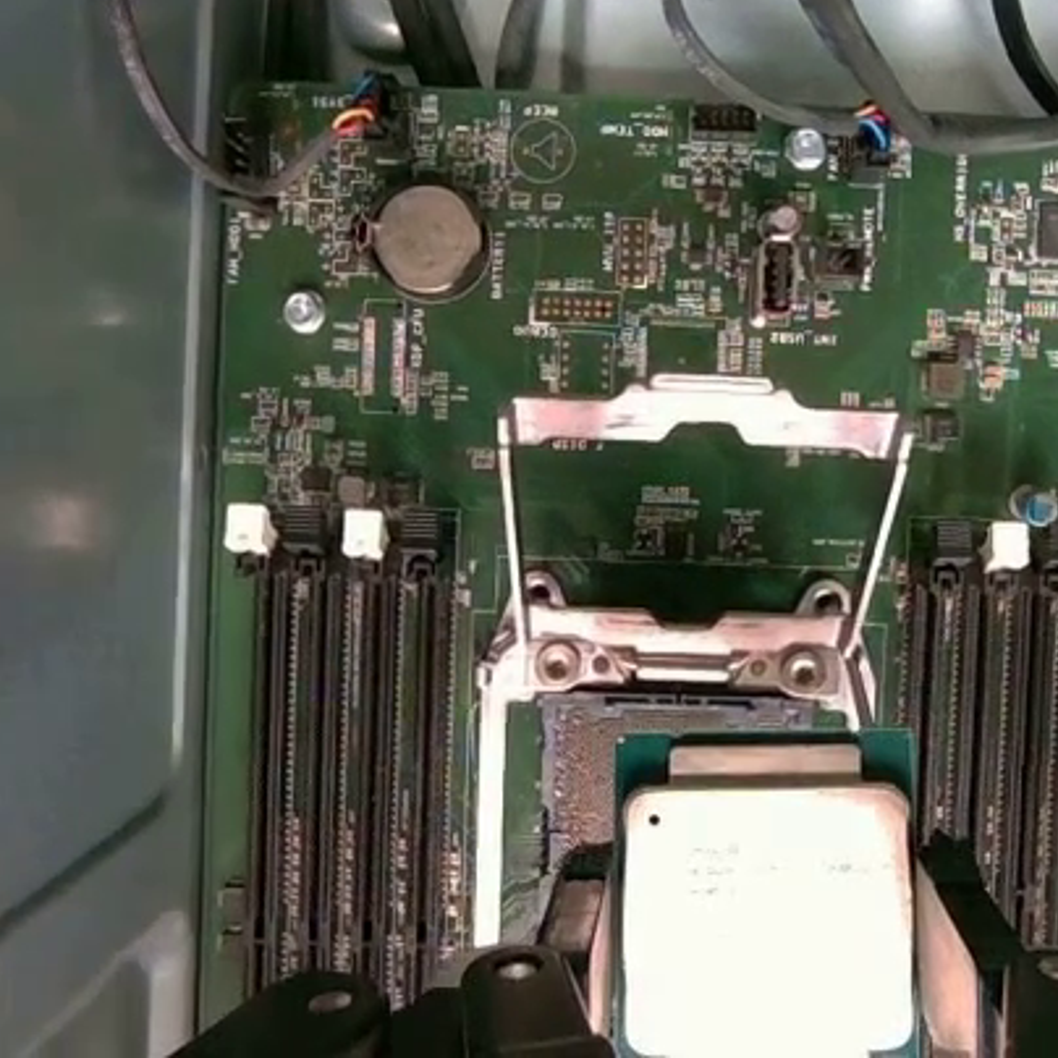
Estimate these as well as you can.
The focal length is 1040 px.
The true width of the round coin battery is 2.0 cm.
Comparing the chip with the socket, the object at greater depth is the socket.
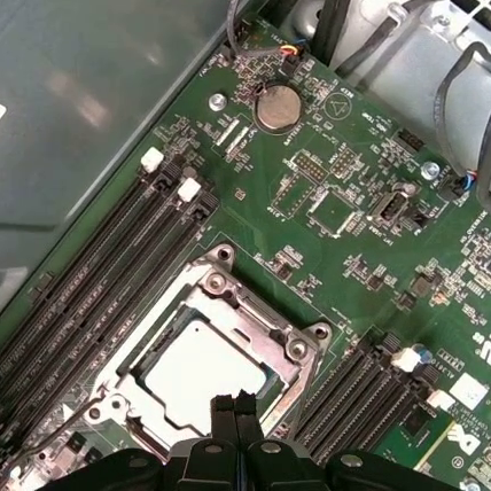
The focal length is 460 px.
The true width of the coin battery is 2.1 cm.
